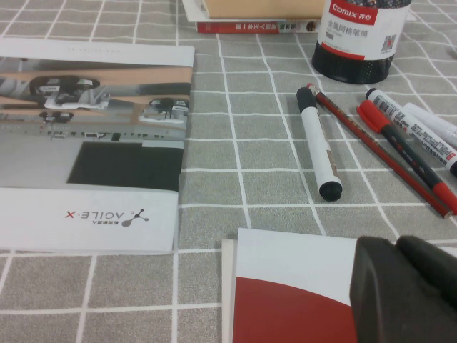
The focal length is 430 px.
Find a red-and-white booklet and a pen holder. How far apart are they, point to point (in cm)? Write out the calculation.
Red-and-white booklet: pixel (286, 301), depth ~ 24.2 cm
Pen holder: pixel (360, 39), depth ~ 42.2 cm
Offset across the image ~ 22.5 cm
Depth offset = 42.2 - 24.2 = 18.0 cm
Straight-line distance = sqrt(offset across the image**2 + depth offset**2) = sqrt(22.5**2 + 18.0**2) = 28.8 cm
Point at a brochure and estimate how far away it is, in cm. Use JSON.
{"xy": [93, 143], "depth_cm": 34.4}
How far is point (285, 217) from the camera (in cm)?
29.7
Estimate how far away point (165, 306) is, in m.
0.24
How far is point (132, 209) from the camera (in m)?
0.29
